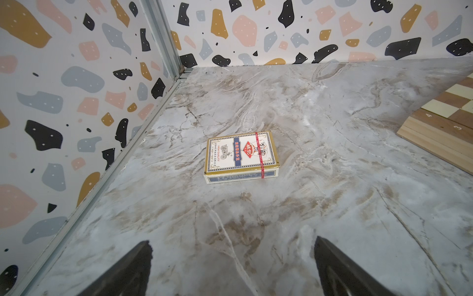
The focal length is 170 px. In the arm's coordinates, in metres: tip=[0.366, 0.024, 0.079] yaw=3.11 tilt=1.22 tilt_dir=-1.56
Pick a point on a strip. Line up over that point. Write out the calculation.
Strip: pixel (260, 157)
Going straight down, the gripper lands at: (243, 273)
Offset right in the picture ≈ 0.027 m
Offset up in the picture ≈ 0.107 m
Picture right, in the arm's axes = (cos(yaw), sin(yaw)) = (cos(3.11), sin(3.11)) = (-1.000, 0.032)
Picture up, in the arm's axes = (-sin(yaw), cos(yaw)) = (-0.032, -1.000)
Move = offset right × picture right + offset up × picture up = 0.027 × (-1.000, 0.032) + 0.107 × (-0.032, -1.000) = (-0.030, -0.106) m
Goal = tip + move = (0.366, 0.024) + (-0.030, -0.106) = (0.336, -0.082) m
Distance to move = √((-0.030)² + (-0.106)²) = 0.110 m
Lined up to begin with (within 0.02 m)? 0.110 ≥ 0.02, so no
